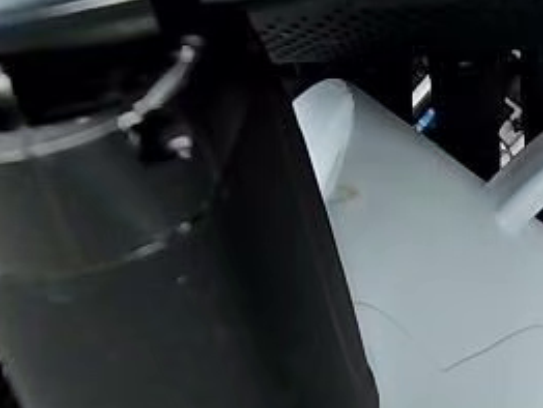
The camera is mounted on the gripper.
How much extra distance from the camera does pixel (531,357) have compared with pixel (305,392) (cm)? Tell me briefly.
=> Roughly 4.0 cm.
Please tell me the depth of pixel (311,402) as seen from the camera. (in cm) Tell me briefly.
=> Roughly 6.7 cm from the viewpoint.
Determine whether pixel (374,30) is located at a distance greater than 4 cm from the camera. (Y/N)
=> Y
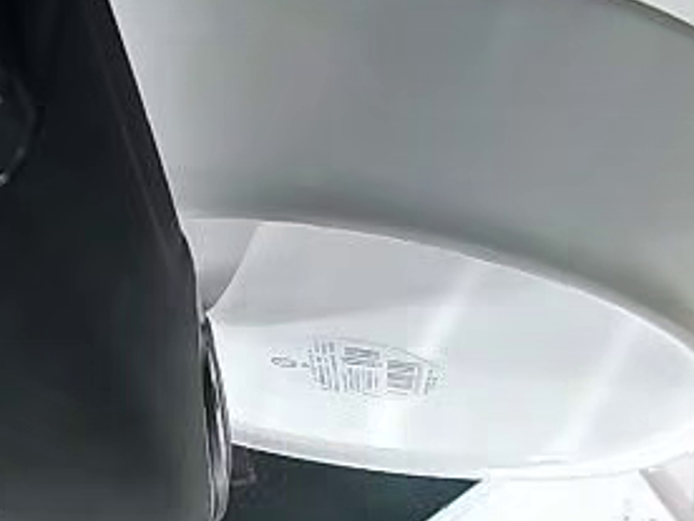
Please tell me the depth of pixel (665,49) as seen from the camera. (in cm) Tell me briefly.
=> Roughly 10.9 cm from the viewpoint.
Determine whether pixel (551,71) is located at a distance greater than 8 cm from the camera. (Y/N)
=> Y
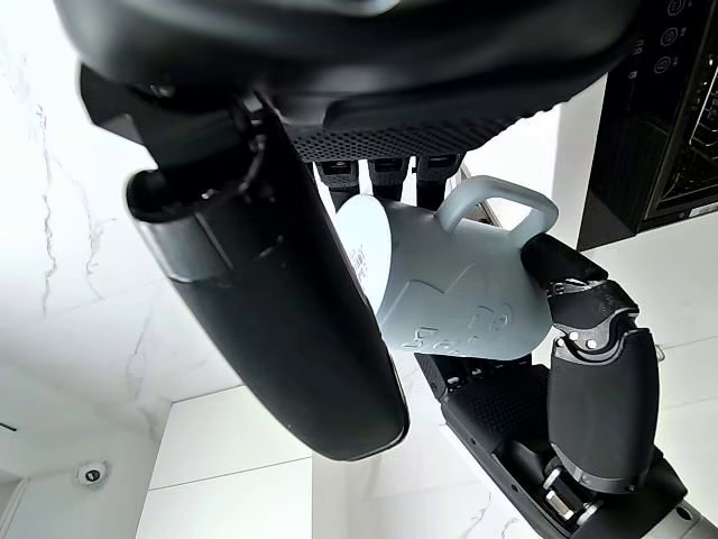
Please tell me the depth of pixel (497,466) as seen from the camera. (in cm) Tell me briefly.
=> Roughly 19.3 cm from the viewpoint.
Determine whether pixel (659,463) is located at a distance greater than 30 cm from the camera. (Y/N)
=> N
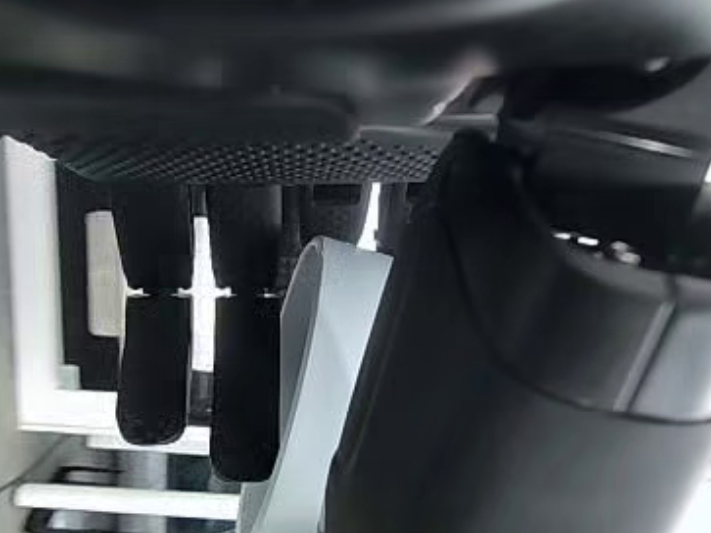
Please tell me the depth of pixel (379,532) as seen from the camera. (in cm) Tell me briefly.
=> Roughly 8.3 cm from the viewpoint.
Determine whether pixel (512,447) is located at a distance greater than 4.4 cm from the camera. (Y/N)
=> Y
